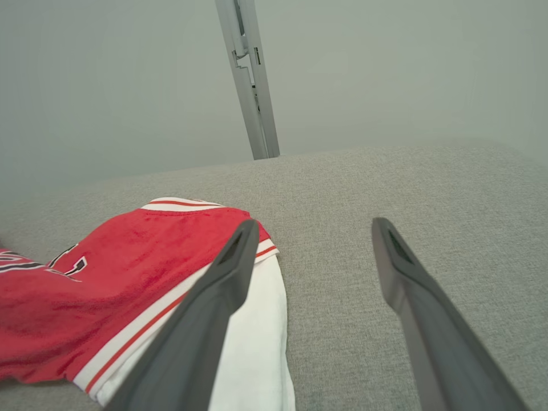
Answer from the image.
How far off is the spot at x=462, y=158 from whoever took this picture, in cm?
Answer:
36.4 cm.
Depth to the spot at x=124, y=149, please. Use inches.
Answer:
30.9 in.
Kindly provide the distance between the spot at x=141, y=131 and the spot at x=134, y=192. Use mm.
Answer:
398 mm.
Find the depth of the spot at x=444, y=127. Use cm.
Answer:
68.9 cm.
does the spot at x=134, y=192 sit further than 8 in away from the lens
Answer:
Yep.
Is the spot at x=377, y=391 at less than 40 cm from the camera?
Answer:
Yep.
